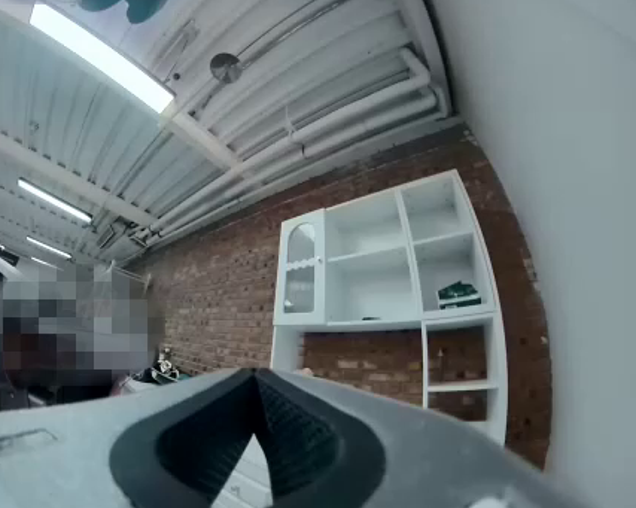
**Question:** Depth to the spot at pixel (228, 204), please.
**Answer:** 2.191 meters

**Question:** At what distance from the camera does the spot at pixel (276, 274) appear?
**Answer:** 1.742 meters

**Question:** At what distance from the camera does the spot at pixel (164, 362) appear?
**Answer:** 1.399 meters

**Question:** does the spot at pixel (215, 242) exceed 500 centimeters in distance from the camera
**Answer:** no

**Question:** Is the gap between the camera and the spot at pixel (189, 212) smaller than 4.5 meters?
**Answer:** yes

